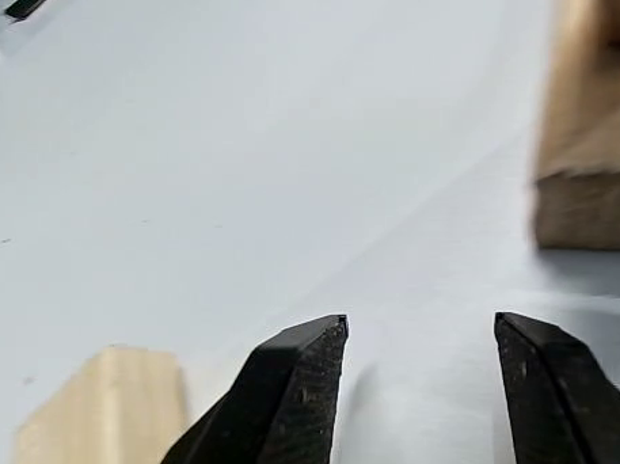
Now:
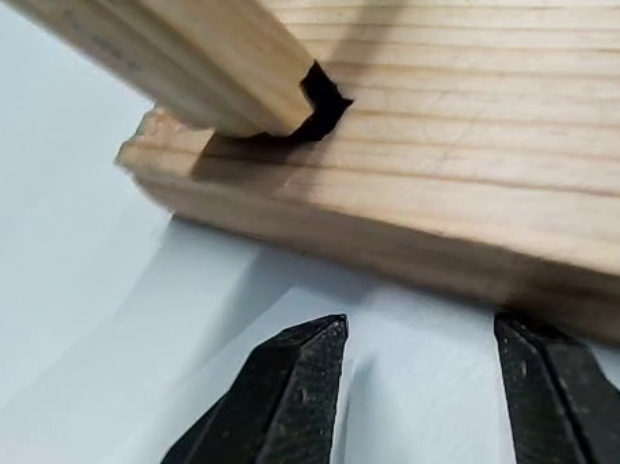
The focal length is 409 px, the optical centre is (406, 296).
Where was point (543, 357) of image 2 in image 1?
on the gripper
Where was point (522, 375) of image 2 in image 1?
on the gripper
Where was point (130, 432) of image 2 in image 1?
[388, 385]
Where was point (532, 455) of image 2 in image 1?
on the gripper
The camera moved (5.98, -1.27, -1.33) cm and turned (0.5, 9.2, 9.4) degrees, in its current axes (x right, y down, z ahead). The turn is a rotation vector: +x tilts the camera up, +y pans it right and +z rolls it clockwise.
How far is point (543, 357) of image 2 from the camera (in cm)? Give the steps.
Match in image 1: it moves with the camera, so can't triangulate
Depth by eye ≈ 7.0 cm
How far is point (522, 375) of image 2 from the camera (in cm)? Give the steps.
Match in image 1: it moves with the camera, so can't triangulate
Depth by eye ≈ 7.8 cm
